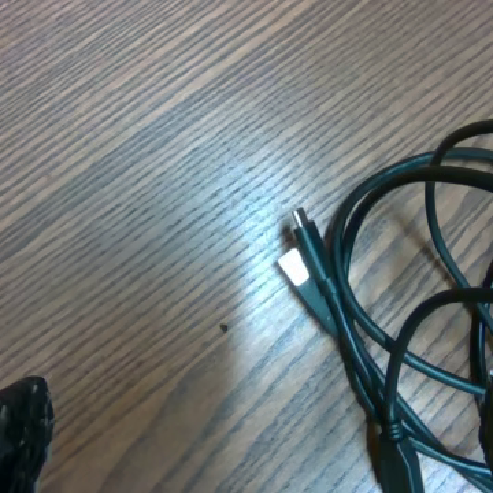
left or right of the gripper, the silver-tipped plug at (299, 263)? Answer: right
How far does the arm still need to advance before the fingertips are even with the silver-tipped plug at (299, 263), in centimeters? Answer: 9.8
